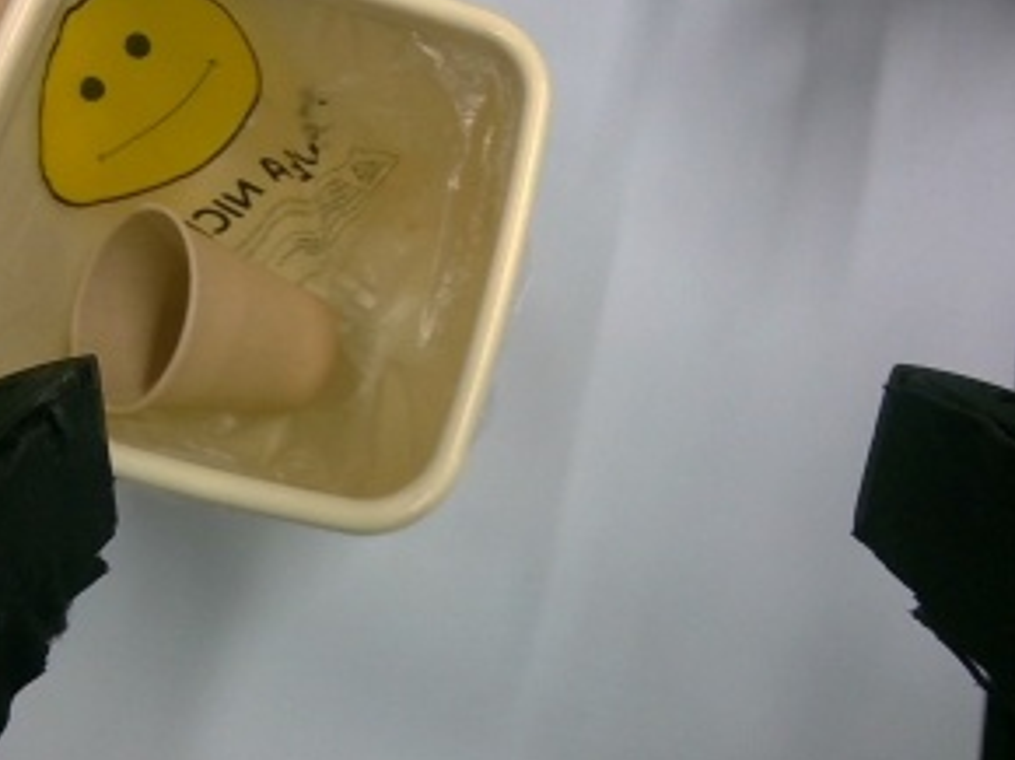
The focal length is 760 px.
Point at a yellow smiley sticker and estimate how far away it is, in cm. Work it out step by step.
Pixel: (145, 85)
Opposite edges: (43, 89), (260, 89)
Size in the image = 260 - 43 = 217 px
True size ≈ 6.9 cm
Distance = focal length × true size / size in the image = 760 × 6.9 / 217 = 24.2 cm
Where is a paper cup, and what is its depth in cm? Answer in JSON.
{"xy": [201, 330], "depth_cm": 24.7}
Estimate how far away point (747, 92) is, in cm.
38.1
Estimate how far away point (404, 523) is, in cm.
19.7
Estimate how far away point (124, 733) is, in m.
0.32
